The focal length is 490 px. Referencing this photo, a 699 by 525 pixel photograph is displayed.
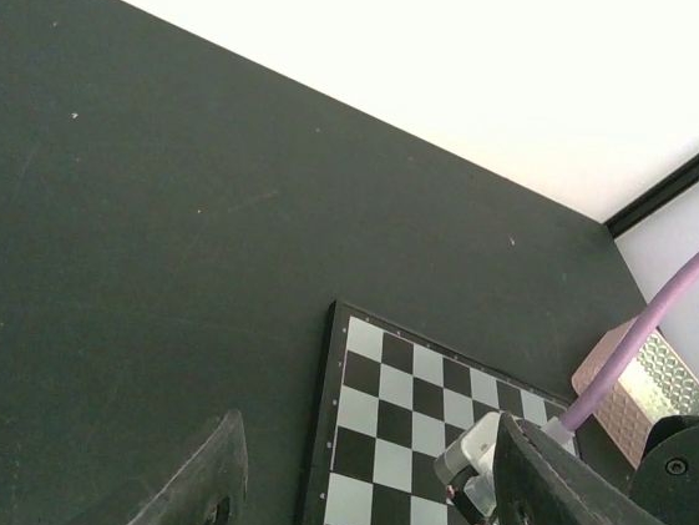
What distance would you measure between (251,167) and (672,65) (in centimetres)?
60.1

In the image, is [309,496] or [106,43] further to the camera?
[106,43]

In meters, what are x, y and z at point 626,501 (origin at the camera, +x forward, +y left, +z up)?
(0.058, -0.034, -0.030)

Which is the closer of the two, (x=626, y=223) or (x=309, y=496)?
(x=309, y=496)

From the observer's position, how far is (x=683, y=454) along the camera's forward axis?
0.144 metres

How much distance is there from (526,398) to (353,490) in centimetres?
22.0

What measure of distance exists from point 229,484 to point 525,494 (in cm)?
5.0

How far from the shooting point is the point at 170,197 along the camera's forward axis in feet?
1.308

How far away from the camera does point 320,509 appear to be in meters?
0.297

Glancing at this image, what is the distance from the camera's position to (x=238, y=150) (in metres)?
0.474

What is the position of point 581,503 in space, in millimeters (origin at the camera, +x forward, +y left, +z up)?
(59, -29, -30)

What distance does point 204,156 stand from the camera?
446 mm

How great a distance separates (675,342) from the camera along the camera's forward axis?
76.9 centimetres

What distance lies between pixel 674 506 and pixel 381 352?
270 mm

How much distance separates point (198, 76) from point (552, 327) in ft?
1.598

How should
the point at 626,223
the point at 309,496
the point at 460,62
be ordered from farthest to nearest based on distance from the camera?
the point at 626,223 > the point at 460,62 > the point at 309,496

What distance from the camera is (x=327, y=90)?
65.3 cm

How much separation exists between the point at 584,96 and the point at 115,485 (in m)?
0.727

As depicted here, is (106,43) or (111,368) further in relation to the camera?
(106,43)

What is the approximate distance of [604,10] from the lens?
0.591 metres

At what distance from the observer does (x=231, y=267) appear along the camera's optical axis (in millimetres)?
390

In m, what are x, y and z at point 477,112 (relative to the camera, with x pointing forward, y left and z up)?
(0.700, -0.185, 0.215)

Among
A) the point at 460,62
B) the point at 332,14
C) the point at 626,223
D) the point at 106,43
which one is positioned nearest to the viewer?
the point at 106,43
